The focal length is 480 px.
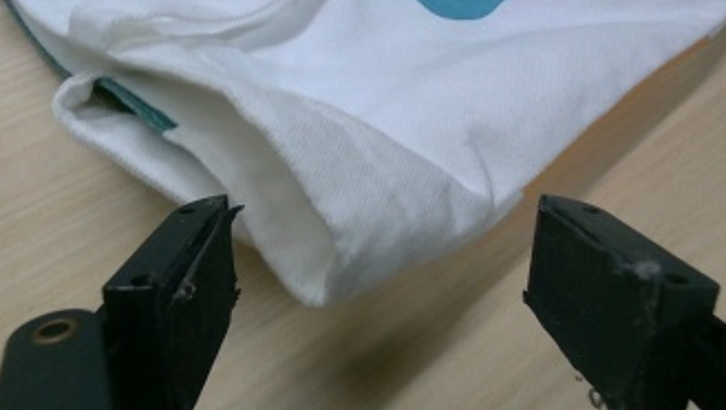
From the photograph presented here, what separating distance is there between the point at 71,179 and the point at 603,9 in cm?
22.5

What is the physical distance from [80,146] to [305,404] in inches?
5.06

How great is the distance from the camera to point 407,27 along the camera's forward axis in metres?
0.194

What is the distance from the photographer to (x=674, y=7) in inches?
8.30

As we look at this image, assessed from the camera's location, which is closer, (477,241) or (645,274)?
(645,274)

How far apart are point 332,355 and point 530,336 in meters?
0.059

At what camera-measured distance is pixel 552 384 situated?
0.138 metres

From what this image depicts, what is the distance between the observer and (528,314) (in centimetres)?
15.0

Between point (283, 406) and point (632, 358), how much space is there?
90 millimetres

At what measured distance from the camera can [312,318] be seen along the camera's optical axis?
0.144 metres

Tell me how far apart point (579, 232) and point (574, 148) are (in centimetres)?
12.3

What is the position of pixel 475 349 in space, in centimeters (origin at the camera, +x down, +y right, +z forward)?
(4.2, 3.3, 14.2)

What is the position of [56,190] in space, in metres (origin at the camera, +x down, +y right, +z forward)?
(-0.005, -0.109, 0.165)

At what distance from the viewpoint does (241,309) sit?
14.4 centimetres

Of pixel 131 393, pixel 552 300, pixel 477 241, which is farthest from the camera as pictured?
pixel 477 241

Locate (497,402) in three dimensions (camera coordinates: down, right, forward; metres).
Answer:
(0.054, 0.037, 0.134)

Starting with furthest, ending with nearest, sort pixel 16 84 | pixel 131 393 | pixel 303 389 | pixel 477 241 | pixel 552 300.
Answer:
pixel 16 84 → pixel 477 241 → pixel 303 389 → pixel 552 300 → pixel 131 393

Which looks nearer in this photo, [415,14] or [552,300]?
[552,300]

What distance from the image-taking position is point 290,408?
0.424 ft

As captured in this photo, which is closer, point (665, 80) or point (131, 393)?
point (131, 393)

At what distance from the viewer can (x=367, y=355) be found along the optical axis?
0.456 ft

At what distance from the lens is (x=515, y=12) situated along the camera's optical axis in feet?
0.667

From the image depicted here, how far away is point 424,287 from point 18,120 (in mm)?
170
